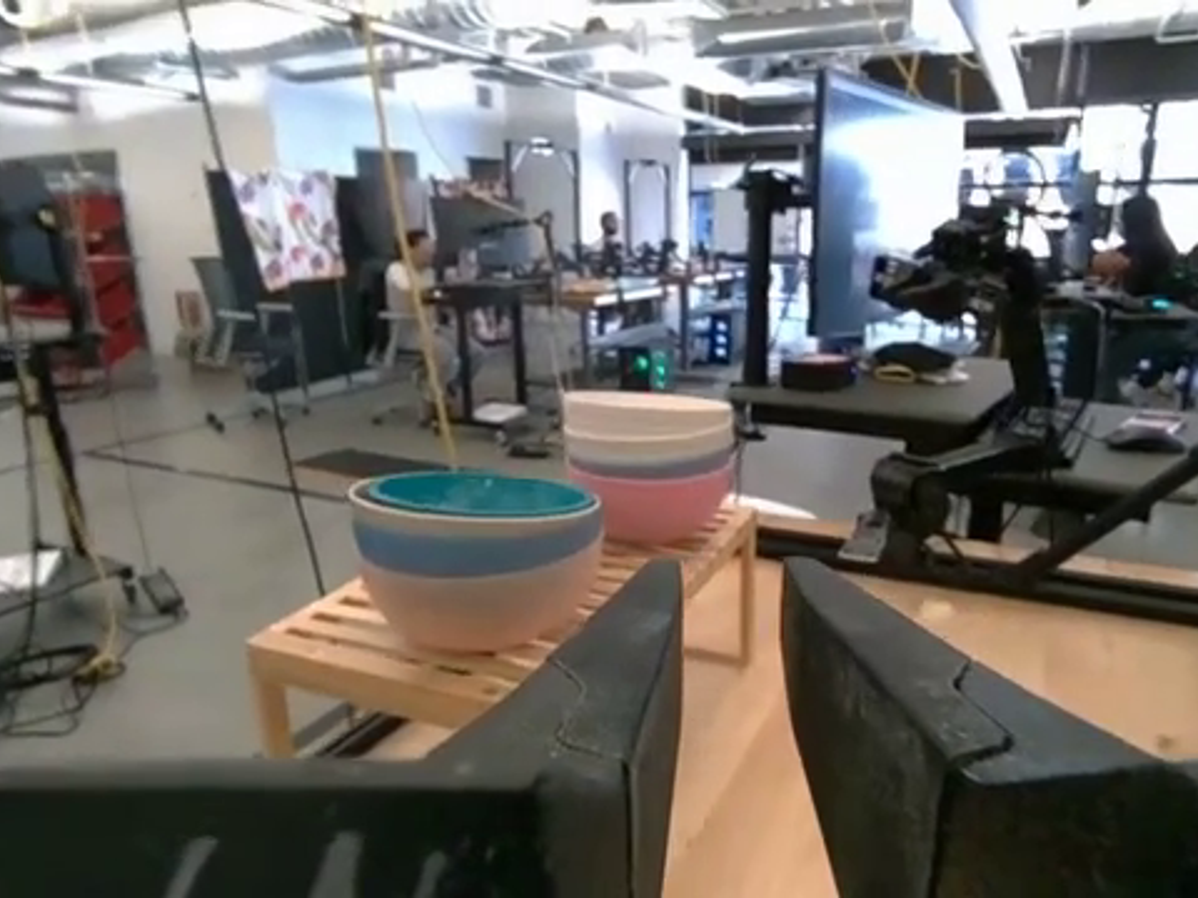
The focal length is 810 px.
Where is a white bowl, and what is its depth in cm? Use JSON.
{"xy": [605, 412], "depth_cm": 67.0}
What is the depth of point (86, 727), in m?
2.152
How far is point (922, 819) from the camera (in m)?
0.063
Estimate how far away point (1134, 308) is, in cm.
344.4
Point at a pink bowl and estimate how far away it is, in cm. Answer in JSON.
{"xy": [655, 510], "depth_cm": 68.1}
